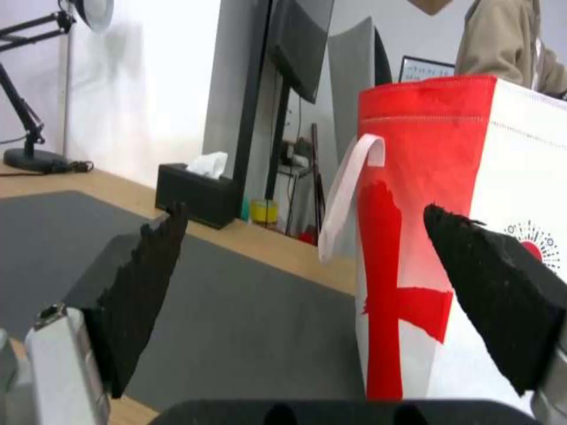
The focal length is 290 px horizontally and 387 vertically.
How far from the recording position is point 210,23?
92.9 cm

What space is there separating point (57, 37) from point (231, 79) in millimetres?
614

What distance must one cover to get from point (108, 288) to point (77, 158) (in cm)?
126.4

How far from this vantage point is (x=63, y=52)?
1029 mm

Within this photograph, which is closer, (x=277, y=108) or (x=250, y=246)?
(x=250, y=246)

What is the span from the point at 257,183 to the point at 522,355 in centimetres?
139.7

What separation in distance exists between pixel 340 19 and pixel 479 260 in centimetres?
323.6

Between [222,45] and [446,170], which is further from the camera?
[222,45]

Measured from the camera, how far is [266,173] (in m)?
1.609

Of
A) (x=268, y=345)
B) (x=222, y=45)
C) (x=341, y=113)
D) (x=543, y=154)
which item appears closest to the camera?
(x=543, y=154)

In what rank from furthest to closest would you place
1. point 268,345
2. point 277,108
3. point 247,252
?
point 277,108 > point 247,252 > point 268,345

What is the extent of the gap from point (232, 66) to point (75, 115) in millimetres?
606

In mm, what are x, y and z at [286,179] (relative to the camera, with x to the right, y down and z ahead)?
(25, -166, 2092)

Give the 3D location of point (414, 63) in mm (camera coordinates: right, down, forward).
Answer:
(1117, -933, 2428)

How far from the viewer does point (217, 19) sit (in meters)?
0.926

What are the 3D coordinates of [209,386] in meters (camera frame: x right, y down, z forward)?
(-0.089, 0.161, 0.348)

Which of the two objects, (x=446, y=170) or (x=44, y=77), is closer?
(x=446, y=170)

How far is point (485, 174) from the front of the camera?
0.230m

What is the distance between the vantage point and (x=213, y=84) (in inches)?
38.33

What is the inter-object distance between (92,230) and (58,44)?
0.744 m

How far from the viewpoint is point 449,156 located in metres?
0.244

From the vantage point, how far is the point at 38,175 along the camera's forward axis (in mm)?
828

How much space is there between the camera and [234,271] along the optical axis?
24.42 inches
